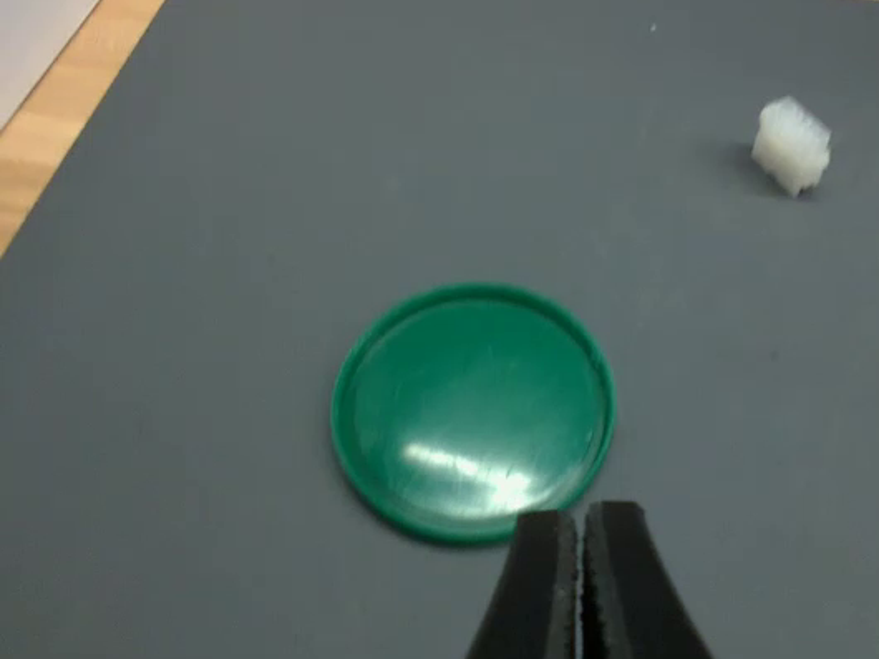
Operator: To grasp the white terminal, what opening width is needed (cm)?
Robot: 3.2 cm
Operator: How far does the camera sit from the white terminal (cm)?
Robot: 36.3 cm
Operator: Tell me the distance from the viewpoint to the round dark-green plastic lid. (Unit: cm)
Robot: 31.8 cm
